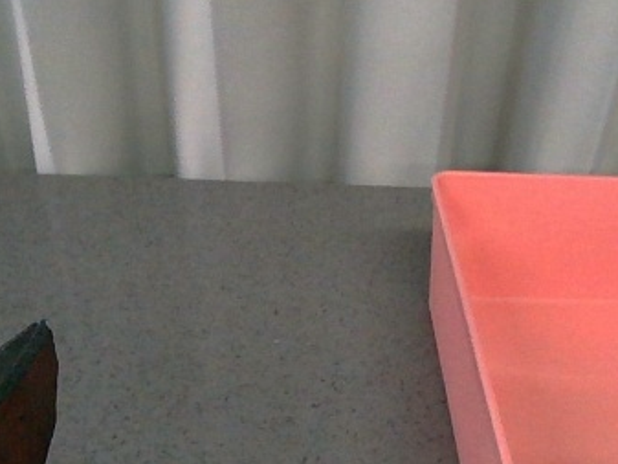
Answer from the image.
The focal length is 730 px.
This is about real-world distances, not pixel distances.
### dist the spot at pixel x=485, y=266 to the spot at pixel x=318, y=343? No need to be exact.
0.14 metres

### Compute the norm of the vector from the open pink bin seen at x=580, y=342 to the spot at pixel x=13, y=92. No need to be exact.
0.54 metres

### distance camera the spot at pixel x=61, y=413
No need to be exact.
0.45 metres

